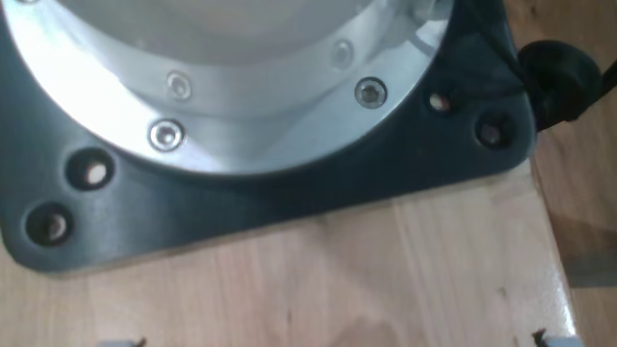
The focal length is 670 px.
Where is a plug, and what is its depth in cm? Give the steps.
Position in the image: (563, 74)
Edge pixels: (551, 41), (574, 119)
Apparent size = √((574 - 551)² + (119 - 41)²) = 81 px
Physical size ≈ 2.4 cm
Distance = focal length · physical size / apparent size = 670 · 2.4 / 81 = 19.9 cm
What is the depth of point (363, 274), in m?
0.185
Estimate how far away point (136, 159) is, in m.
0.167
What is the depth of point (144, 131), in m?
0.166
